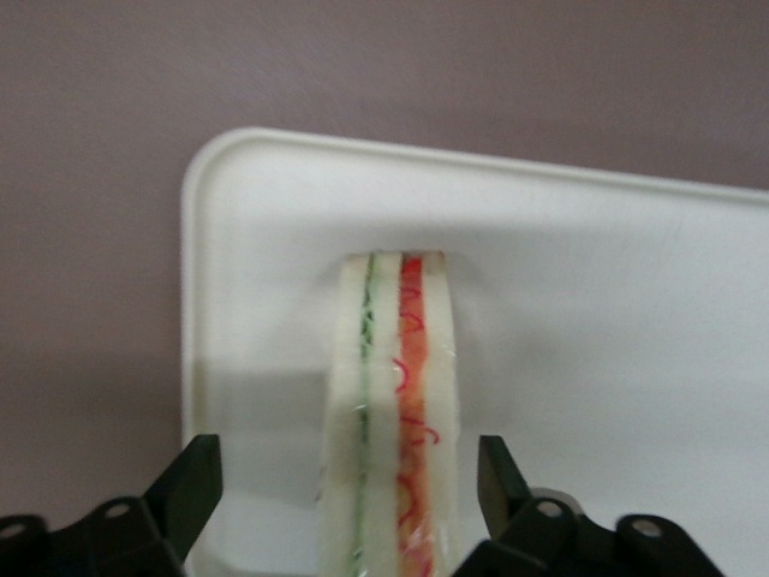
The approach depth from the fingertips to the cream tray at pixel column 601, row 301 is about 78mm.
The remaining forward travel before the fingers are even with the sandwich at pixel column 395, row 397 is 24mm.
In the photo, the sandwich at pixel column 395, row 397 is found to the right of the gripper.
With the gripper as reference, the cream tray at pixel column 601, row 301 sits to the right.
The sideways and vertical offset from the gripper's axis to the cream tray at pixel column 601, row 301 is 121mm to the right and 37mm up.
